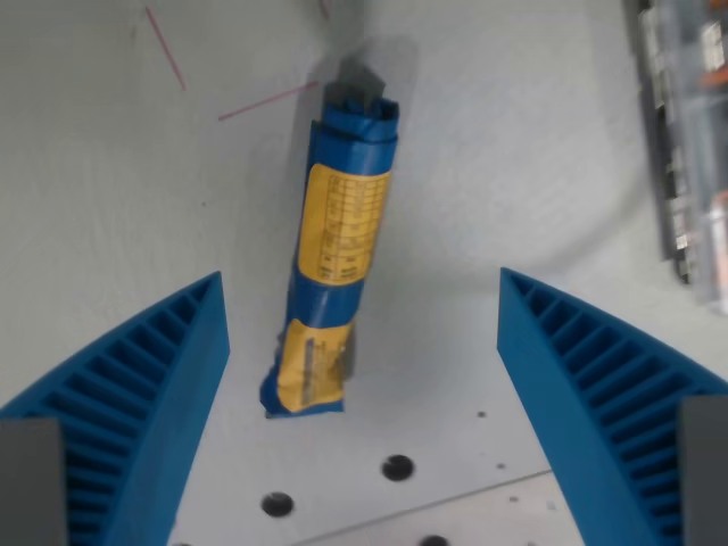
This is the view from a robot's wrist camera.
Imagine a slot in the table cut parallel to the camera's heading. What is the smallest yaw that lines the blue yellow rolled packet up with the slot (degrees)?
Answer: 12 deg
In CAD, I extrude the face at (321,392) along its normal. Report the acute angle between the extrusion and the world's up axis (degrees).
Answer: 27 deg
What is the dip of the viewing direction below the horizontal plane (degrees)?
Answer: 64 deg
